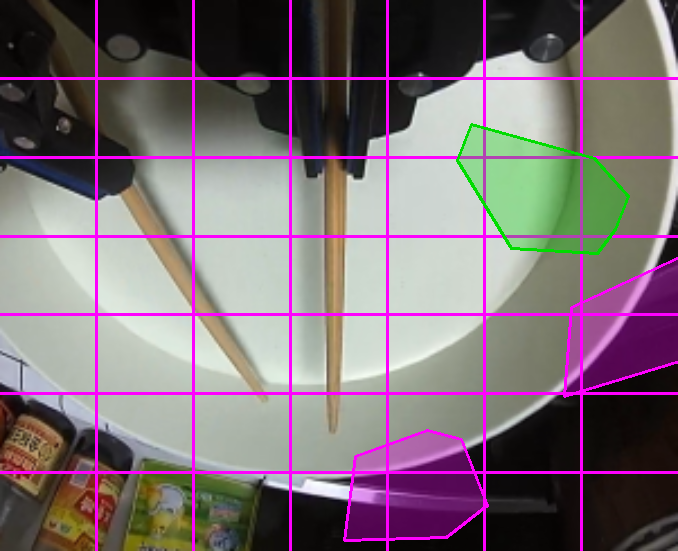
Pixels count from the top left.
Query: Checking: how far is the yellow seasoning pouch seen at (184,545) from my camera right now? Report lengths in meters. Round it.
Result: Seen from the camera, the yellow seasoning pouch seen at (184,545) lies at a depth of 0.34 metres.
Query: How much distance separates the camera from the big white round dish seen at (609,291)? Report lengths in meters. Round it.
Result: The big white round dish seen at (609,291) appears at a camera distance of 0.14 metres.
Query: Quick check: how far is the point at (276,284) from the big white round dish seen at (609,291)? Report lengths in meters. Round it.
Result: Taking depth into account, the point at (276,284) and the big white round dish seen at (609,291) are 0.15 metres apart.
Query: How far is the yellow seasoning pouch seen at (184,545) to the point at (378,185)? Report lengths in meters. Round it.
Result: Taking depth into account, the yellow seasoning pouch seen at (184,545) and the point at (378,185) are 0.39 metres apart.
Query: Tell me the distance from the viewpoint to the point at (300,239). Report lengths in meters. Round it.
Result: Seen from the camera, the point at (300,239) lies at a depth of 0.19 metres.
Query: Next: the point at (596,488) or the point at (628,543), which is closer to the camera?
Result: The nearer to the camera, of the point at (596,488) and the point at (628,543), is the point at (628,543).
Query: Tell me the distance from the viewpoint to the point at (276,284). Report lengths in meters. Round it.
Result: The point at (276,284) has a depth from the camera of 0.20 metres.
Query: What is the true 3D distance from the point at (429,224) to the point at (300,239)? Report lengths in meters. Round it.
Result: Straight-line distance, the point at (429,224) to the point at (300,239): 0.06 metres.
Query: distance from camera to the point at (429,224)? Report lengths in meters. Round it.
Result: Looking through the camera, the point at (429,224) is about 0.18 metres away.
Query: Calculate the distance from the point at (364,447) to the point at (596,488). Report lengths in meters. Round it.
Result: The direct distance between the point at (364,447) and the point at (596,488) works out to 0.12 metres.
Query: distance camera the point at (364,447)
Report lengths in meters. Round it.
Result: The point at (364,447) is at a depth of 0.21 metres.
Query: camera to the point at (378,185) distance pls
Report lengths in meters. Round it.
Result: The depth at the point at (378,185) is 0.17 metres.
